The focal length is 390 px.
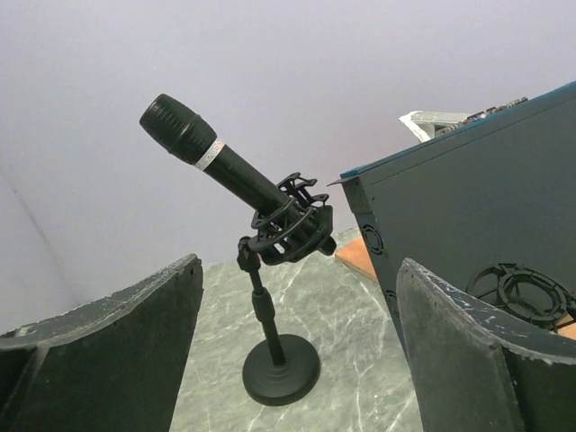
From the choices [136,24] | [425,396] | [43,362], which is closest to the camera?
[43,362]

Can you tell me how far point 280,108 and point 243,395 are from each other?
1.521 ft

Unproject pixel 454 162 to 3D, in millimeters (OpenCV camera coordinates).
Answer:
(194, -62, 439)

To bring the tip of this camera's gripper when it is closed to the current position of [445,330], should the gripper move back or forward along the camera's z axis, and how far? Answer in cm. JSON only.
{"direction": "back", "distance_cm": 5.8}

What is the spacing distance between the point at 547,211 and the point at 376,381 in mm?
321

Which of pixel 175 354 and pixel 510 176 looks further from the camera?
pixel 510 176

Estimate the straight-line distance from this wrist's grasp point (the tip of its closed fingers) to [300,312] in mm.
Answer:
512

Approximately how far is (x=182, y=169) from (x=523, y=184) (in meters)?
0.543

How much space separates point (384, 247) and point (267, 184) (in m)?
0.140

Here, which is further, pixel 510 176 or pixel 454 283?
pixel 510 176

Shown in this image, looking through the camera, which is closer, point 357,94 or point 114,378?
point 114,378

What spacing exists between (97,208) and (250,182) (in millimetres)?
444

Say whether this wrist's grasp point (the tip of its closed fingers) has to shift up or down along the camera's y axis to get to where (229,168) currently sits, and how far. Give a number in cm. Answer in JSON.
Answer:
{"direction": "up", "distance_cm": 6.4}

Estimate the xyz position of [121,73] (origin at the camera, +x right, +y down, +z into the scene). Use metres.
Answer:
(-0.257, -0.221, 0.619)

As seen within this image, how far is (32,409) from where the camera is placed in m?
0.063

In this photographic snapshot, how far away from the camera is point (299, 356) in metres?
0.547

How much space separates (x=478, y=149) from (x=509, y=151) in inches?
2.11

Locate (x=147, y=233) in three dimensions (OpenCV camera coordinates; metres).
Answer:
(-0.264, 0.033, 0.752)

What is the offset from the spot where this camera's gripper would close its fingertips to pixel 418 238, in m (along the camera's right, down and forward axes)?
(0.140, 0.006, 0.269)

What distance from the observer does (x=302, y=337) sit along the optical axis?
57.8 cm

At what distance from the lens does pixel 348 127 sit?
2.383ft

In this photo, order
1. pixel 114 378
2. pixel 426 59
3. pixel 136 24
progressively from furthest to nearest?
pixel 426 59
pixel 136 24
pixel 114 378

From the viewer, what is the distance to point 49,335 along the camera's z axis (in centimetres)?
7.6

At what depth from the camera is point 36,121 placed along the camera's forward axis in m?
0.630

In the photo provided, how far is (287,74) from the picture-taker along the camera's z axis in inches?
26.10

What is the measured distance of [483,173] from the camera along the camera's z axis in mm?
454

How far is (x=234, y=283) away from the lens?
2.431 ft
